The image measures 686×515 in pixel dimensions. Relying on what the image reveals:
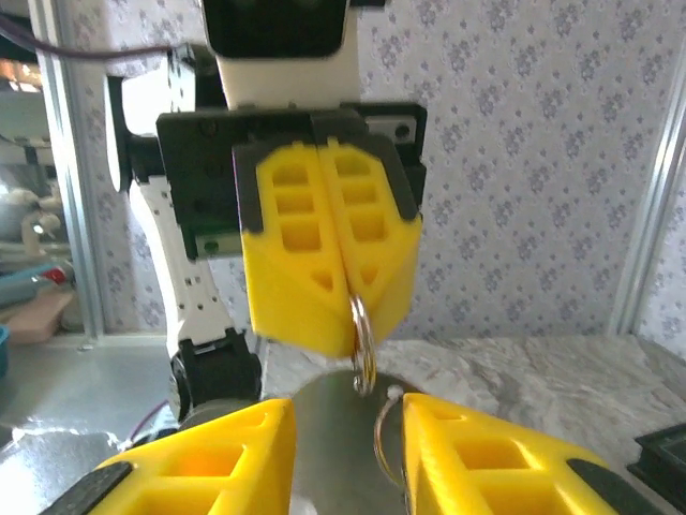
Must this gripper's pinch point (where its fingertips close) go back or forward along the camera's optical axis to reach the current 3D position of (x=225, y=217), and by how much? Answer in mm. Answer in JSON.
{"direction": "forward", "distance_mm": 69}

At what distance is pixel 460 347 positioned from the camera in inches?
29.33

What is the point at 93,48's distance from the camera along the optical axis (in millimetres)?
621

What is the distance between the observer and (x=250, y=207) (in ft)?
0.380

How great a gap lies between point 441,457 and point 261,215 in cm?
7.5

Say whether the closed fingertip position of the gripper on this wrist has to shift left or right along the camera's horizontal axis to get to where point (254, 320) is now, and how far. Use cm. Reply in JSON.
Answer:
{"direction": "left", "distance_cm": 2.6}

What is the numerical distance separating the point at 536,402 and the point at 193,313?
1.594 ft

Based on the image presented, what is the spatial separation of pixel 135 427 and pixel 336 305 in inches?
20.78

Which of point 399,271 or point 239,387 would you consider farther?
point 239,387

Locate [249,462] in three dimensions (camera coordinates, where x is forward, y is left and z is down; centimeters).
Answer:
(6.5, 1.5, 3.2)

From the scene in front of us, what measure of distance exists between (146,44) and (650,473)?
34.14 inches

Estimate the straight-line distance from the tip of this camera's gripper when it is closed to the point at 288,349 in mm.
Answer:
639

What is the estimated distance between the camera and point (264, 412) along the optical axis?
0.083 m

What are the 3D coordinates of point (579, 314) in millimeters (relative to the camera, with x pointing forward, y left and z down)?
(860, -486, 118)

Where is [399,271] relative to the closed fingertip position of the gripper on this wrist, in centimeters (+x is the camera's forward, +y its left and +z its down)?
(1.7, -1.3, -3.2)

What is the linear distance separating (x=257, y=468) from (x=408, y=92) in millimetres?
707

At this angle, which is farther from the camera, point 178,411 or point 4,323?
point 4,323

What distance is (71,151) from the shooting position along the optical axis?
2.096 ft

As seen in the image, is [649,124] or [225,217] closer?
[225,217]

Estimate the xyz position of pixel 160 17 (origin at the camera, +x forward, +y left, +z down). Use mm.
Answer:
(619, 275, -359)

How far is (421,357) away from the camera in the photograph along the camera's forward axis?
704mm

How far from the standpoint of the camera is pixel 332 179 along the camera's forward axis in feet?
0.412

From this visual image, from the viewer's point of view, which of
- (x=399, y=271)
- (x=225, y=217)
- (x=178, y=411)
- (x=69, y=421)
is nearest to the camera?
(x=399, y=271)

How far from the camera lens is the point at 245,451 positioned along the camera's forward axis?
0.068 meters

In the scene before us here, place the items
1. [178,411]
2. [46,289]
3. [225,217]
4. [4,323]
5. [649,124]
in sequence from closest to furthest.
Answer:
[225,217] → [178,411] → [4,323] → [649,124] → [46,289]

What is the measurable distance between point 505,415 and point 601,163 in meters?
0.507

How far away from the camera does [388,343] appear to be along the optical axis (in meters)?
0.744
